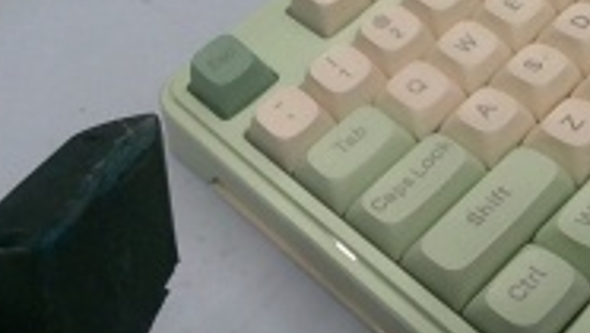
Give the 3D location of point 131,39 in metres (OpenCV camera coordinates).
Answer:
(-0.061, -0.048, 0.275)

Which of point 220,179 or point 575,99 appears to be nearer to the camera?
point 575,99

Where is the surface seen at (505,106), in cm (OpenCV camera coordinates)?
(5.2, -1.5, 16.5)

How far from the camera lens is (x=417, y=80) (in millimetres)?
176

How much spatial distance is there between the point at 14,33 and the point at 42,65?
3.1cm

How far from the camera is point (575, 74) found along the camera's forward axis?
169 mm

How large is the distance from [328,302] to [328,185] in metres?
0.035

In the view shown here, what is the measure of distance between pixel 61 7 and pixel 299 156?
171 mm

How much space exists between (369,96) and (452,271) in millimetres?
58

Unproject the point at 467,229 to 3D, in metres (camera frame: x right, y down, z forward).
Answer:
(0.038, 0.014, 0.148)

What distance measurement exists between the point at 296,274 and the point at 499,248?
2.50 inches

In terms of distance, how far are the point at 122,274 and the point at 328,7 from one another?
0.405ft

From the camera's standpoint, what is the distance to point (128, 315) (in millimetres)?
93

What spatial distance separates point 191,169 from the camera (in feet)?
0.725

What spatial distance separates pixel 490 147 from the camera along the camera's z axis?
0.161 m

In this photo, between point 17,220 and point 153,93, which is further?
point 153,93

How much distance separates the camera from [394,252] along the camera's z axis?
0.155 metres

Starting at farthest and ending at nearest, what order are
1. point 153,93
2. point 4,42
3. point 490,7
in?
point 4,42, point 153,93, point 490,7

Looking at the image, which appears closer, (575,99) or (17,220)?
(17,220)

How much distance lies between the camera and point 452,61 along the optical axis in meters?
0.178

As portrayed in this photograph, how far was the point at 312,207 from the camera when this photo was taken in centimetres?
16.8

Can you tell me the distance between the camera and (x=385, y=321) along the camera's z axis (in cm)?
15.8

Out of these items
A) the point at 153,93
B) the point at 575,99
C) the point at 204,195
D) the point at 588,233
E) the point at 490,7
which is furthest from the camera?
the point at 153,93
